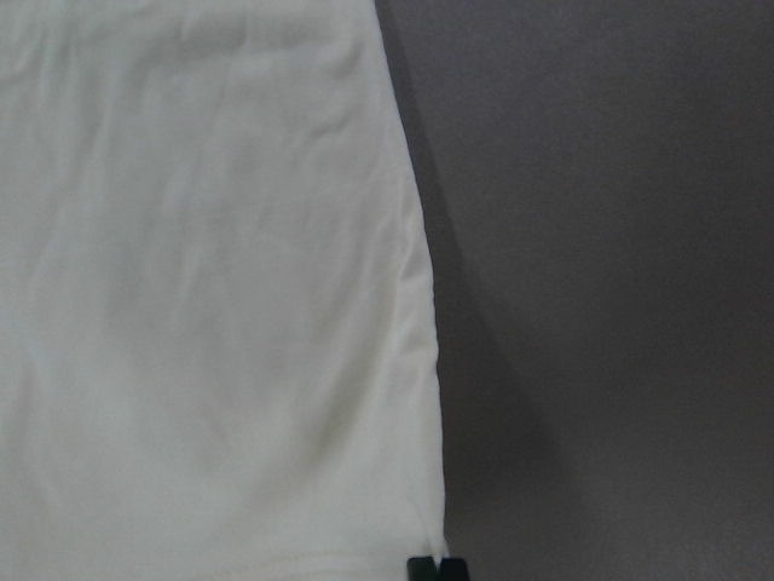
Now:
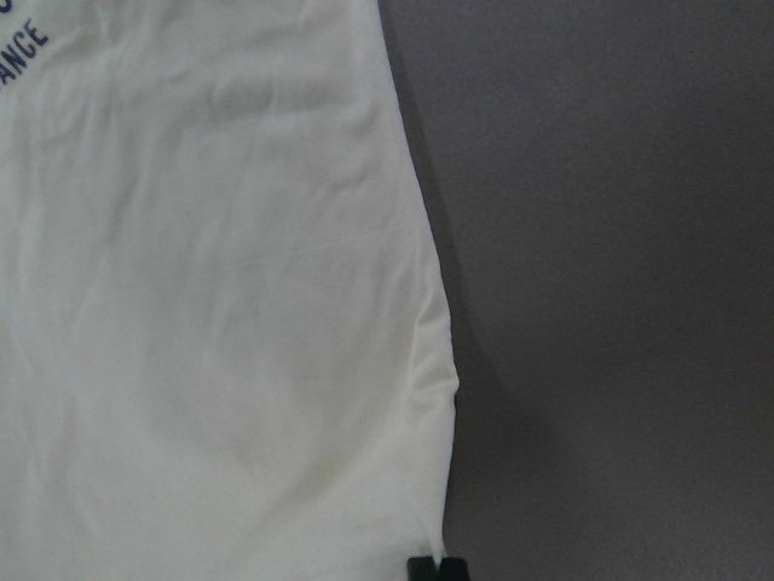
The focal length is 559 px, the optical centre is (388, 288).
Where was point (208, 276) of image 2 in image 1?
[176, 229]
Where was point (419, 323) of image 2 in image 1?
[400, 280]
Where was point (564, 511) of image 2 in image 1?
[555, 479]
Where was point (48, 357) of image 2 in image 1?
[3, 317]
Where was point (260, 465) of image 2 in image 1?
[232, 432]
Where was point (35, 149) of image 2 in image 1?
out of view
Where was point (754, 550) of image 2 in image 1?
[753, 519]
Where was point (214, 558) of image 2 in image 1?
[183, 531]
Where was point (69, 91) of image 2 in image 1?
[25, 27]
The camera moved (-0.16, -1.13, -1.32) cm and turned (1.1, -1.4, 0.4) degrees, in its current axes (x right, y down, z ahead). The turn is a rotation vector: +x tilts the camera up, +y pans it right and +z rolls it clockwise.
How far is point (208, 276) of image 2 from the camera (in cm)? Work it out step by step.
Same point in image 1: (176, 229)
Lens distortion: small
With the camera's turn undone = (176, 229) rotated by (-1.1, 1.4, -0.4) degrees = (191, 242)
Shift in y = 242 - 276 = -34 px
Pixels from centre = 242 - 288 = -46 px
Depth = (focal length * move down - pixels from centre * move ahead) / shift = (559 * (-1.13) - (-46) * (-1.32)) / (-34) = (-631.67 - 60.72) / (-34) = -692.39 / (-34) = 20.4 cm
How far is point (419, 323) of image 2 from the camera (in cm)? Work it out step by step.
Same point in image 1: (400, 280)
Lens distortion: small
With the camera's turn undone = (400, 280) rotated by (-1.1, 1.4, -0.4) degrees = (414, 291)
Shift in y = 291 - 323 = -32 px
Pixels from centre = 291 - 288 = 3 px
Depth = (focal length * move down - pixels from centre * move ahead) / shift = (559 * (-1.13) - 3 * (-1.32)) / (-32) = (-631.67 - (-3.96)) / (-32) = -627.71 / (-32) = 19.6 cm
